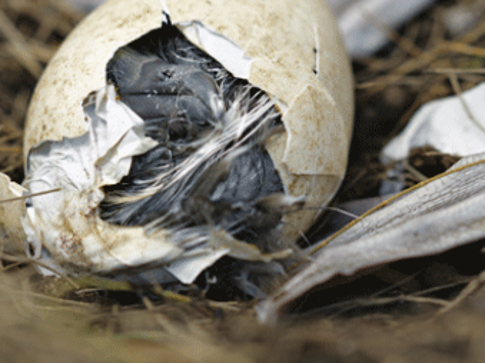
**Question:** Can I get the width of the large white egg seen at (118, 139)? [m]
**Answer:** Probably around 0.068 m.

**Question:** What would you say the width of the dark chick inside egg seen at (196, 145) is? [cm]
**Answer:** Around 5.3 cm, I'd say.

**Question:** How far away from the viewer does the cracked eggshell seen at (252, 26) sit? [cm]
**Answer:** Maybe 23.4 cm.

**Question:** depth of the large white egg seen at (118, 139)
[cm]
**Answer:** Roughly 22.3 cm.

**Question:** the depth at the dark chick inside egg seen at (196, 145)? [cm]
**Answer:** It's about 22.4 cm away.

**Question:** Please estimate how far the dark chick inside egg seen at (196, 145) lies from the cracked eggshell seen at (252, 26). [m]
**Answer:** 0.031 m

